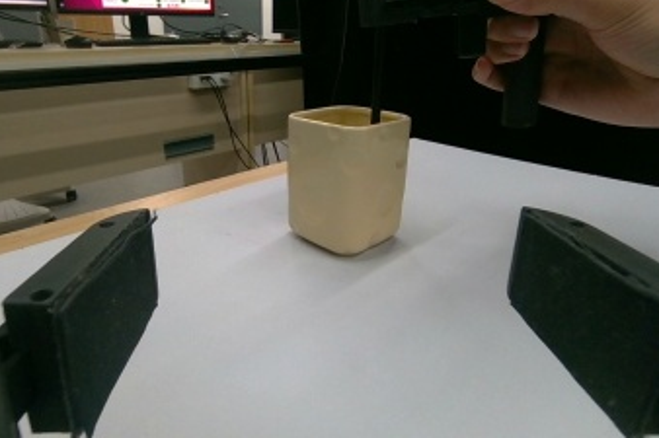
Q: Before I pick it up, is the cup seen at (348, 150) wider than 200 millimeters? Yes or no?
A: No
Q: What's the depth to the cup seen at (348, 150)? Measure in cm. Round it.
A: ~31 centimeters
